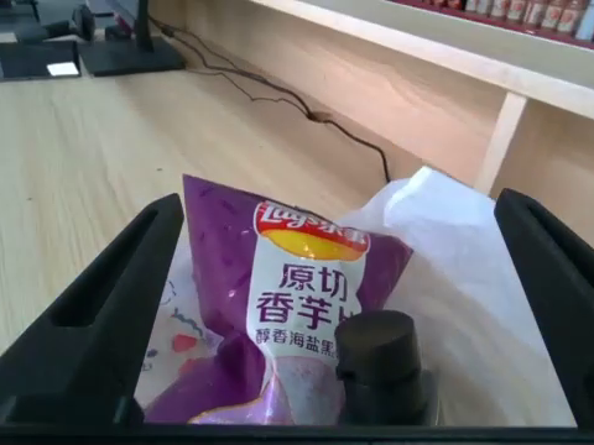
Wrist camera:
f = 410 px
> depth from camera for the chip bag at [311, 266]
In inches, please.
7.9 in
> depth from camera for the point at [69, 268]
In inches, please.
14.3 in
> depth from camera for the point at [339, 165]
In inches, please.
23.5 in
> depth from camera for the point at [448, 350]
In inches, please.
10.9 in
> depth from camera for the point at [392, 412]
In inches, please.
6.0 in
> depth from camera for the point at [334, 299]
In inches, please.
7.6 in
